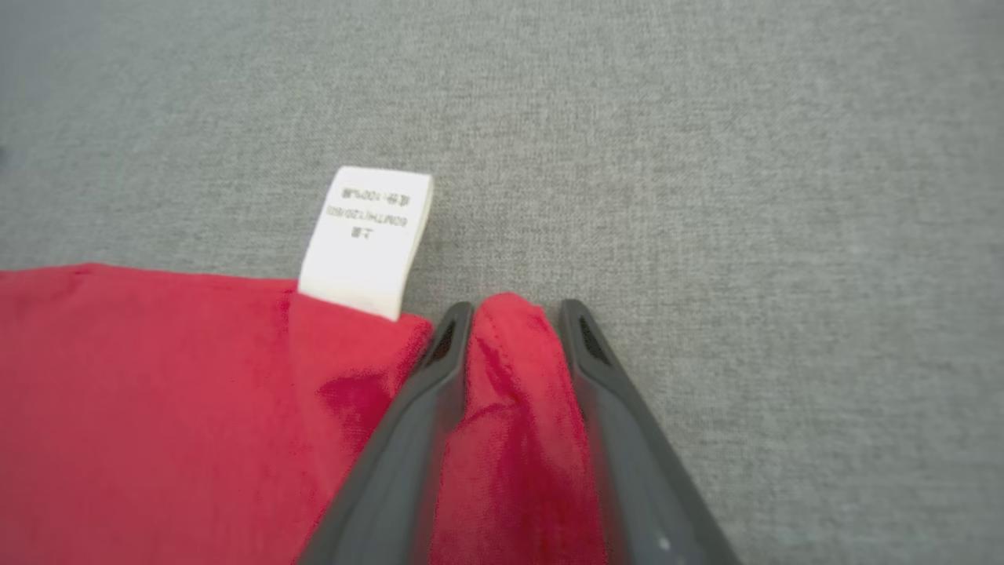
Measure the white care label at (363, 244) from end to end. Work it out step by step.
Actual span ~ 3.3 cm
Opposite edges: (346, 305), (385, 169)
Apparent span = sqrt((385 - 346)**2 + (305 - 169)**2) = 141 px
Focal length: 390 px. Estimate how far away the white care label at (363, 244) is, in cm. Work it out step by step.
Depth = focal length * actual span / apparent span = 390 * 3.3 / 141 = 9.1 cm
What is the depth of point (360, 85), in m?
0.133
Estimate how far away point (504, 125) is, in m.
0.119
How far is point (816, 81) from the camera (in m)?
0.110
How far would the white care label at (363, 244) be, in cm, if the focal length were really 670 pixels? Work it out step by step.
Depth = focal length * actual span / apparent span = 670 * 3.3 / 141 = 15.7 cm
